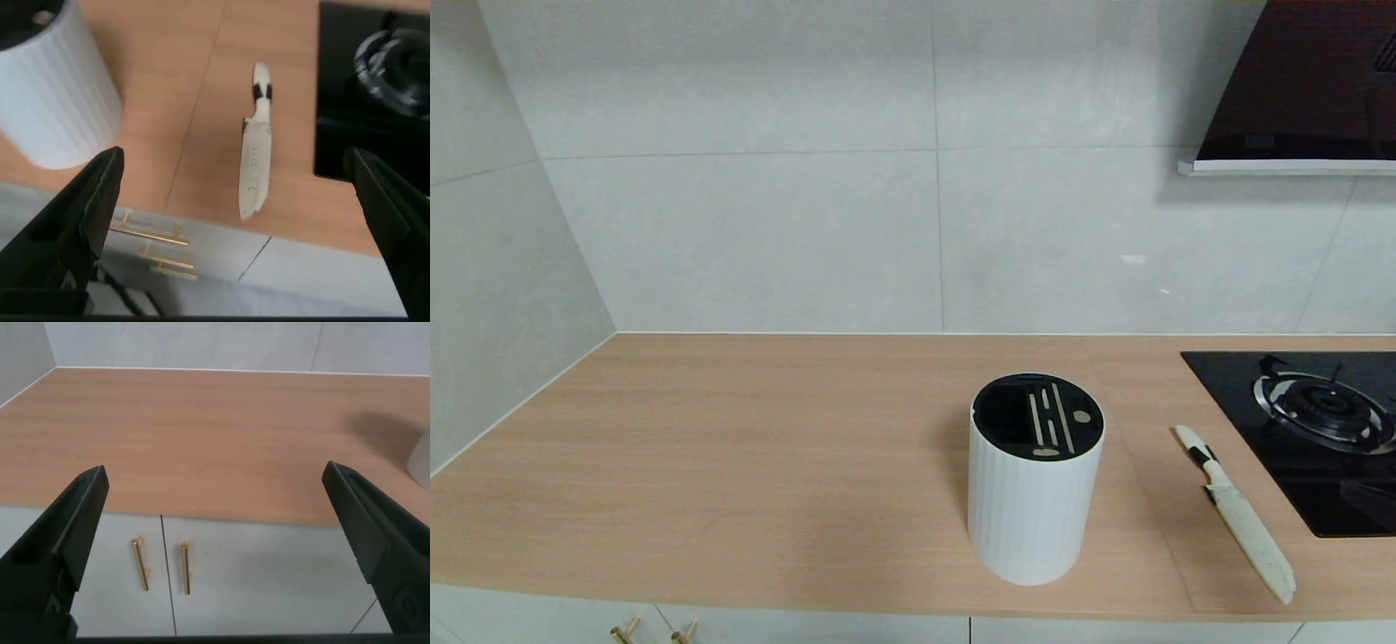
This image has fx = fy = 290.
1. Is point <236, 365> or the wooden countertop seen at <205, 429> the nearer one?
the wooden countertop seen at <205, 429>
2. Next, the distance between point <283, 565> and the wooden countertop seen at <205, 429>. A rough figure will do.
approximately 31 cm
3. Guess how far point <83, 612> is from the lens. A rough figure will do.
approximately 76 cm
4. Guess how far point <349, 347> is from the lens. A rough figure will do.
approximately 86 cm
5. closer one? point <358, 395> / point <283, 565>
point <283, 565>
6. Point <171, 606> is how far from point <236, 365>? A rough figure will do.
approximately 71 cm
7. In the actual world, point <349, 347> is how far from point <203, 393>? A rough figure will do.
approximately 45 cm
